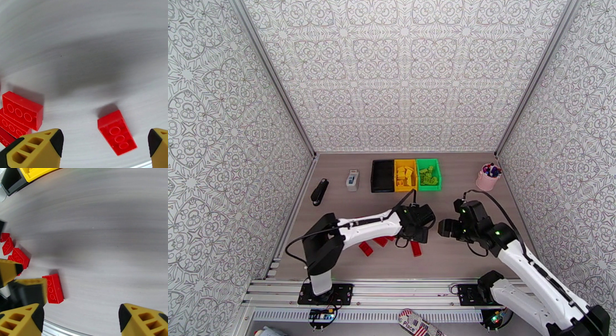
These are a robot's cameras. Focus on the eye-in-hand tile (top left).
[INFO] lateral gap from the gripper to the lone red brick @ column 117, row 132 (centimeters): 1.6 to the right
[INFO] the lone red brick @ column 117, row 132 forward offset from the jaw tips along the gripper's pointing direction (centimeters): 2.6
